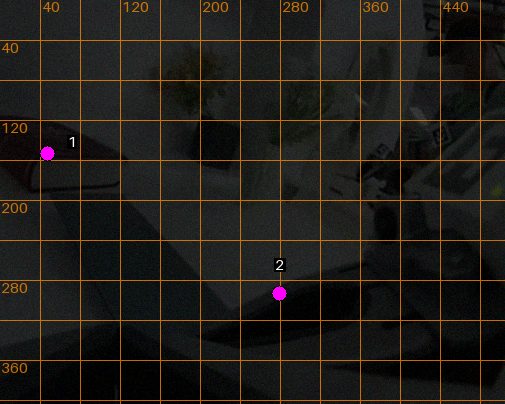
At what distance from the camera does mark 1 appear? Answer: Mark 1 sits about 273 millimetres away.
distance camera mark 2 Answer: It's 167 millimetres away.
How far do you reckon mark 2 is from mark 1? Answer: Just about 283 millimetres.
